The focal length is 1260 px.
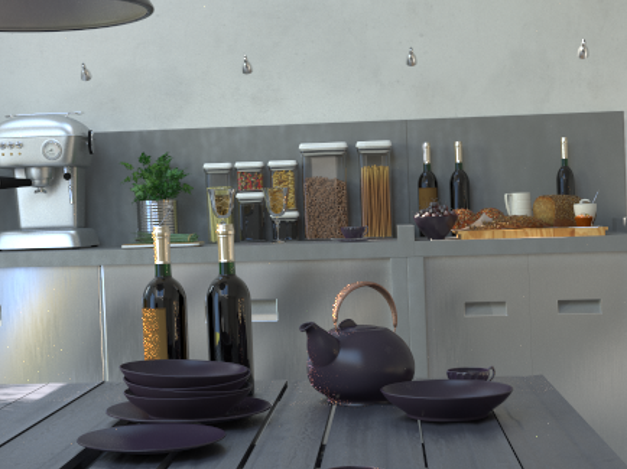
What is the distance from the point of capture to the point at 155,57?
469 cm

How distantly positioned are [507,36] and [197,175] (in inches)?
48.7

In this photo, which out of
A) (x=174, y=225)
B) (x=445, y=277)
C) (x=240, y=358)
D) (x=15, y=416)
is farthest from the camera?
(x=174, y=225)

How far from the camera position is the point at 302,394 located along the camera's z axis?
8.31ft

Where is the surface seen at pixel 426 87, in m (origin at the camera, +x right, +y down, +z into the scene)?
(0.41, -0.53, 4.64)

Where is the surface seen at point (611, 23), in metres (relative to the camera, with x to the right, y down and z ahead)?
(1.06, -0.75, 4.60)

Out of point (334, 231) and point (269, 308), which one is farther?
point (334, 231)

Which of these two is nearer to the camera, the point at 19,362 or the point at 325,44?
the point at 19,362

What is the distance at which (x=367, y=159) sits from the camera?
178 inches

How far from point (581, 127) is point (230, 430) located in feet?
9.21

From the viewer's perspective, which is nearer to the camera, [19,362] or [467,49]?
[19,362]

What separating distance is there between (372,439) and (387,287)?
2.11 meters

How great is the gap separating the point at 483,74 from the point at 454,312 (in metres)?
0.99

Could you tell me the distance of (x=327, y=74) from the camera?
4662 millimetres

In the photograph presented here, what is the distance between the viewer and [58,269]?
4.18m

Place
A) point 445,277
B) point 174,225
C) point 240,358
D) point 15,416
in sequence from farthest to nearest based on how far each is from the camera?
point 174,225, point 445,277, point 240,358, point 15,416

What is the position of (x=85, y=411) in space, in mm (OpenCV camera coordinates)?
(-437, 338, 2375)

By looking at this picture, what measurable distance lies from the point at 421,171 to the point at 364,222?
0.99ft

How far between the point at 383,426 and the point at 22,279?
2329mm

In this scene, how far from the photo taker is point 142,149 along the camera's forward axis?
4696 mm

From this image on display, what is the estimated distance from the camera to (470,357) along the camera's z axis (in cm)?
411

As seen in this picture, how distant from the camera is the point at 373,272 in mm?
4123

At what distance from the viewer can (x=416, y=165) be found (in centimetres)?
464
